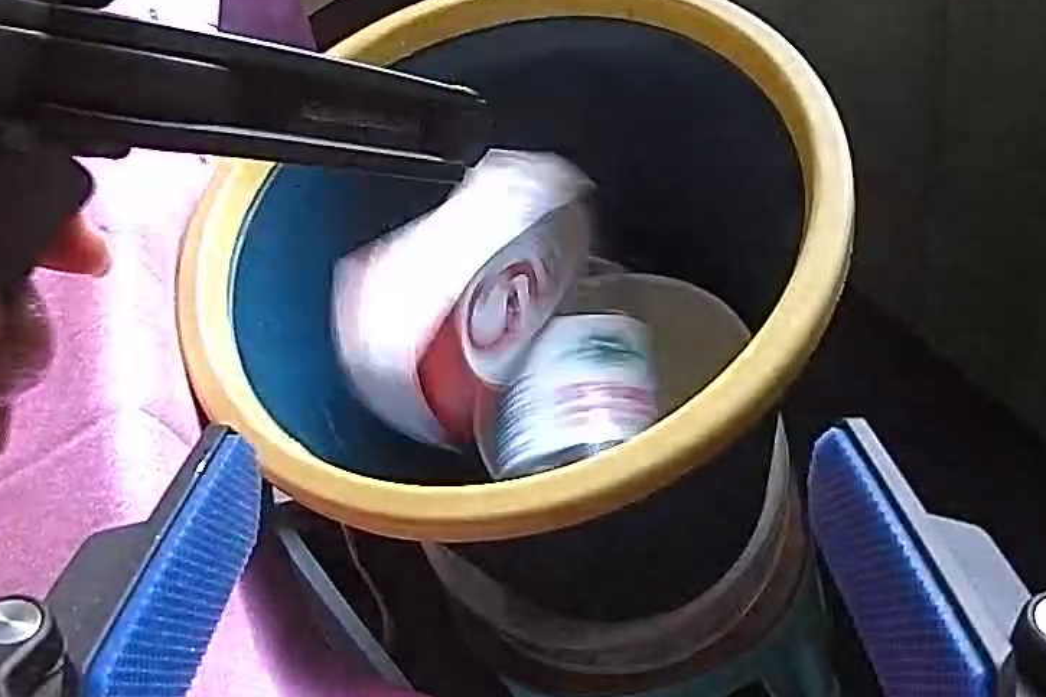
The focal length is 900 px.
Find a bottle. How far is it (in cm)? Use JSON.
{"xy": [576, 393], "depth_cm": 33.9}
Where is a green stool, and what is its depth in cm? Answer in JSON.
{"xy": [677, 696], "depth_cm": 51.2}
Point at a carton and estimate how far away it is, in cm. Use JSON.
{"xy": [475, 292], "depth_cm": 33.9}
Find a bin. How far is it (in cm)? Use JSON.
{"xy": [821, 191], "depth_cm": 25.5}
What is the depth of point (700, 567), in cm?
41.2
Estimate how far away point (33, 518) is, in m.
0.20
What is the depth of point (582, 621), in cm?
44.6
